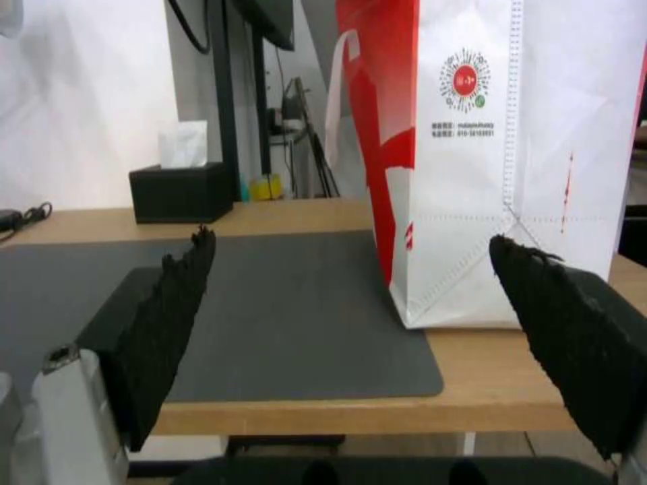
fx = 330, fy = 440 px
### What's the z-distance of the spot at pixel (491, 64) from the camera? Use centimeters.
Approximately 31.2 centimeters.

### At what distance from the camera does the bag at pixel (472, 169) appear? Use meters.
I'd estimate 0.326 meters.

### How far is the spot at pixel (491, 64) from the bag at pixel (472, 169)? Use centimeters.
~7.6 centimeters

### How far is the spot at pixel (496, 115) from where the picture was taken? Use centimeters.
31.6 centimeters, roughly.

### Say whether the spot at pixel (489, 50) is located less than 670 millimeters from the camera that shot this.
Yes

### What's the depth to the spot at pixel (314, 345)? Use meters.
Somewhere near 0.369 meters.

